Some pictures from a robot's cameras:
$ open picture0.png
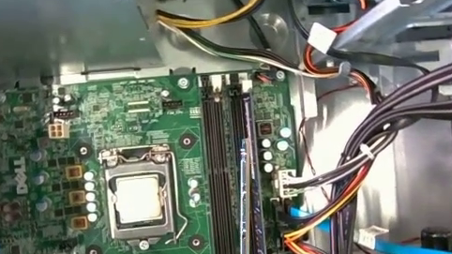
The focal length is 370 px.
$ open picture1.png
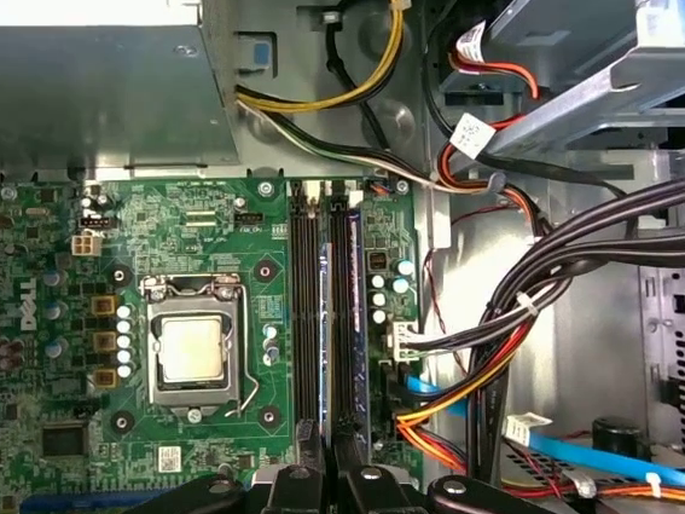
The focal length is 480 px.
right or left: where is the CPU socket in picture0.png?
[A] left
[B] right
A
